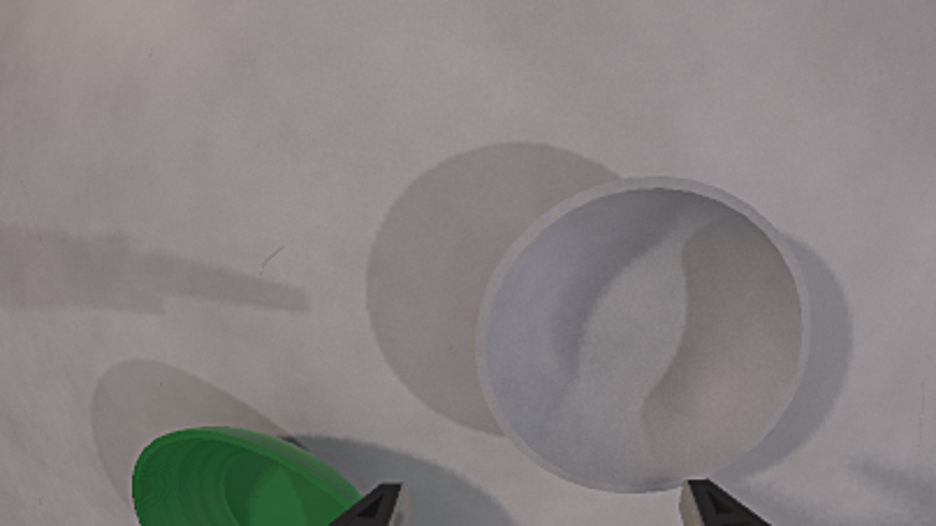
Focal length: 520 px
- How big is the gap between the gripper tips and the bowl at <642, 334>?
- 0.074 m
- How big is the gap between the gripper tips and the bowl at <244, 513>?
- 0.167 m
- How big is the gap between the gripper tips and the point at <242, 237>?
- 0.130 m
